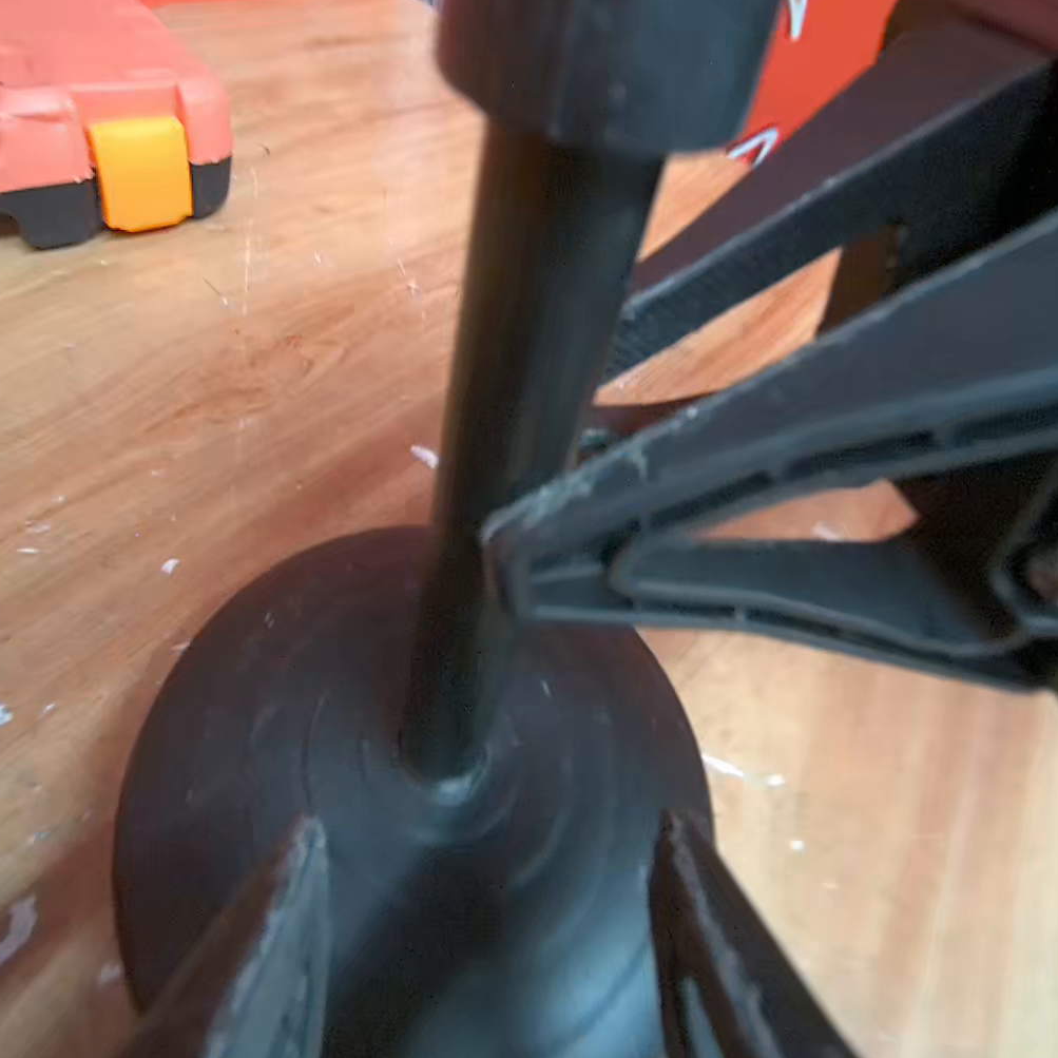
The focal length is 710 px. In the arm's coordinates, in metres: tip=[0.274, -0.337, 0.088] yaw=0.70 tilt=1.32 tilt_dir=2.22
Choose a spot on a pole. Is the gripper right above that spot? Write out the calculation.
Pole: pixel (526, 354)
Where the gripper would land: (449, 922)
Offset right in the image ≈ -0.008 m (as if seen from straight overhead; perspective puts the point's pixel right of the landing spot)
Offset up in the image ≈ 0.018 m
Image right, in the arm's axes = (cos(yaw), sin(yaw)) = (cos(0.70), sin(0.70)) = (0.765, 0.644)
Image up, in the arm's axes = (-sin(yaw), cos(yaw)) = (-0.644, 0.765)
Move = offset right × image right + offset up × image up = -0.008 × (0.765, 0.644) + 0.018 × (-0.644, 0.765) = (-0.018, 0.009) m
Goal = tip + move = (0.274, -0.337) + (-0.018, 0.009) = (0.256, -0.328) m
Length of the move = √((-0.018)² + 0.009²) = 0.02012 m
Lined up (within 0.02 m)? 0.02012 ≥ 0.02, so no
